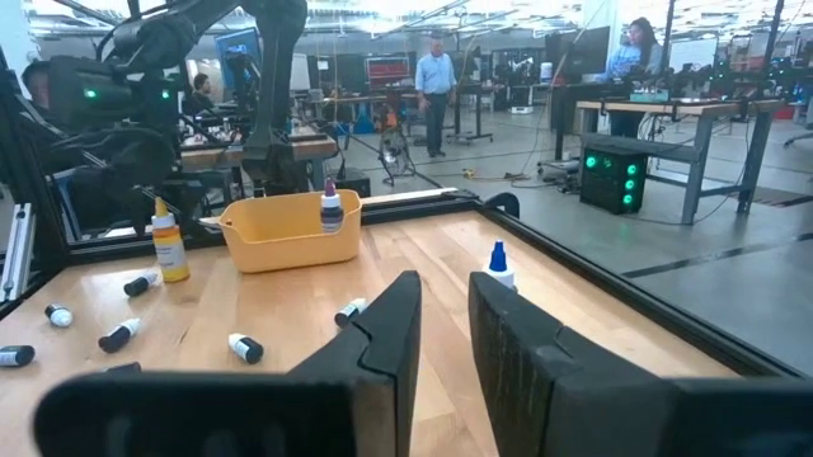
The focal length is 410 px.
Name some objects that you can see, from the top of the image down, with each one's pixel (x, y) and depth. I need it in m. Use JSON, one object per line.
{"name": "black monitor", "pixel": [586, 52], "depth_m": 3.855}
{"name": "black monitor", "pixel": [464, 64], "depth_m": 4.669}
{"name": "wooden workbench", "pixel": [717, 108], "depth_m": 2.558}
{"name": "black computer tower", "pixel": [612, 178], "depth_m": 3.325}
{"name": "bottle with purple cap", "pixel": [332, 215], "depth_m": 0.595}
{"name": "small black white bottle", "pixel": [136, 287], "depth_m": 0.543}
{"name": "small black white bottle", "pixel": [60, 316], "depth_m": 0.473}
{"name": "wooden workbench", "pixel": [221, 317], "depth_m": 0.481}
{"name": "small black white bottle", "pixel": [125, 331], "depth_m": 0.434}
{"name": "small black white bottle", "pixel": [248, 349], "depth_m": 0.392}
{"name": "small black white bottle", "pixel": [12, 356], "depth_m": 0.403}

